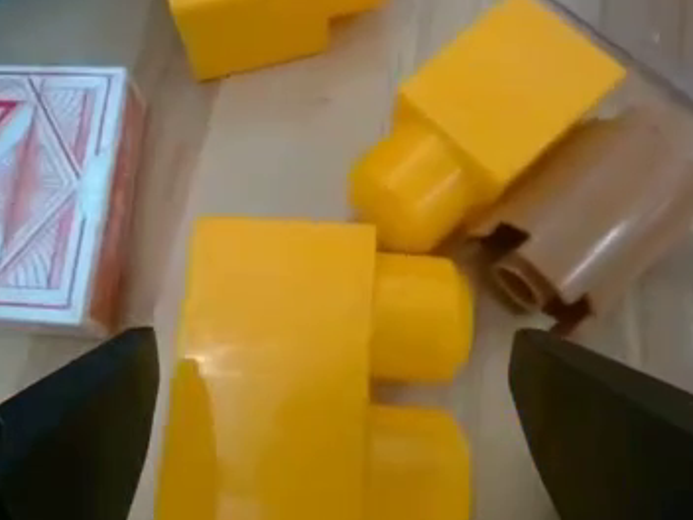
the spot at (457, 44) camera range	14 centimetres
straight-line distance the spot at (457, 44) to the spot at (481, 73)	1 centimetre
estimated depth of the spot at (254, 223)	13 centimetres
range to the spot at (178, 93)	17 centimetres
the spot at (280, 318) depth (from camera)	12 centimetres
